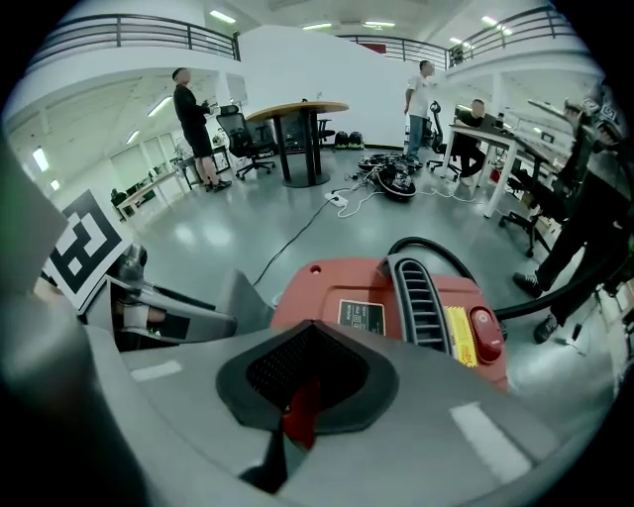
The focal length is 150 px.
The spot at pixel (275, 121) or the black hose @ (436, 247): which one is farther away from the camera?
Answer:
the spot at pixel (275, 121)
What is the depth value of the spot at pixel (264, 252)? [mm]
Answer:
803 mm
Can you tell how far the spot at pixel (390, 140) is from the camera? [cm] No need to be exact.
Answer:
292 cm
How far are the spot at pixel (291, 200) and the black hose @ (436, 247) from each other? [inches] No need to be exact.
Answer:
43 in
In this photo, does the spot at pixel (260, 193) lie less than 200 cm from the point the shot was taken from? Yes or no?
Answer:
yes
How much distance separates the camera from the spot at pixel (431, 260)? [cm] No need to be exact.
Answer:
63 cm
